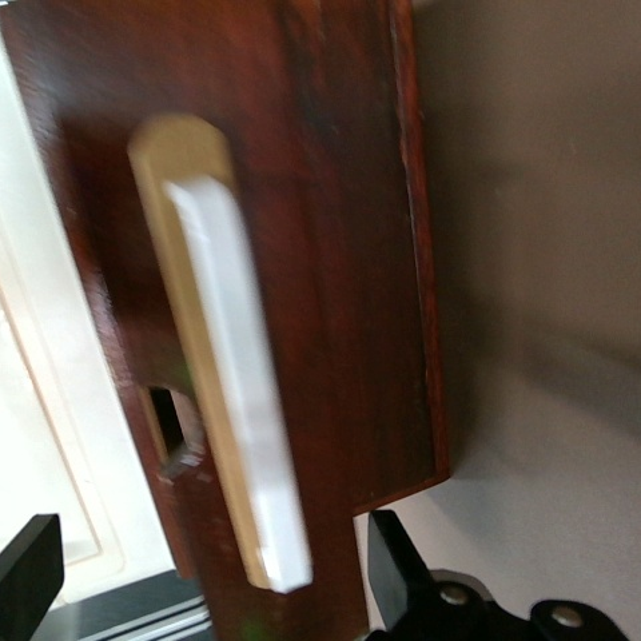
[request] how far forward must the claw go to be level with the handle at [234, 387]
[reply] Approx. 0.016 m
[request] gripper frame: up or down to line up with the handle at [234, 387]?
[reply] Up
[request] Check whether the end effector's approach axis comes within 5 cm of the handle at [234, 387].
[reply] Yep
